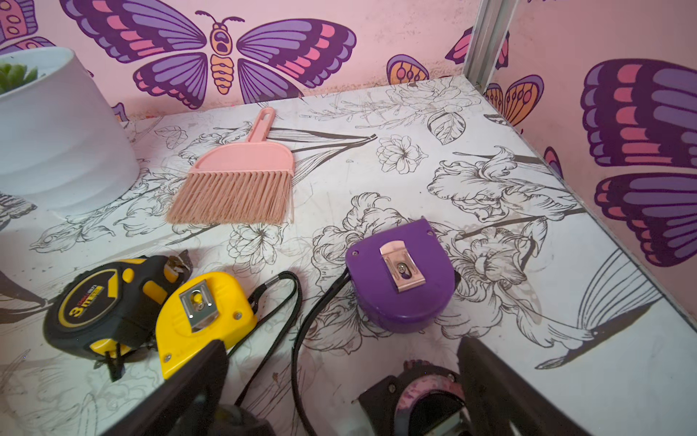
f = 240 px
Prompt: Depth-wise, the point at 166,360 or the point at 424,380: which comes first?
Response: The point at 424,380

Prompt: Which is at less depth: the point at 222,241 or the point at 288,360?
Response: The point at 288,360

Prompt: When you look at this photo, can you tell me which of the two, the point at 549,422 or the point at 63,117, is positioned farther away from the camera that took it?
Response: The point at 63,117

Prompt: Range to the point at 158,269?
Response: About 0.18 metres

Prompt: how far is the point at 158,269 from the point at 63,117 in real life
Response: About 0.15 metres

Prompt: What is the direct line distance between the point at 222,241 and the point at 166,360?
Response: About 0.10 metres

